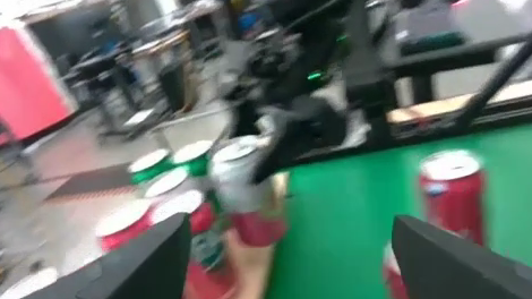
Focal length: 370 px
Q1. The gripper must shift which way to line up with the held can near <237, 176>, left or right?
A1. left

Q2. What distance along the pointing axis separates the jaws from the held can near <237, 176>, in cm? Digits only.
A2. 26.2

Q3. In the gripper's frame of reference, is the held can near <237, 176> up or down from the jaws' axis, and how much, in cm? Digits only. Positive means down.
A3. 8.7

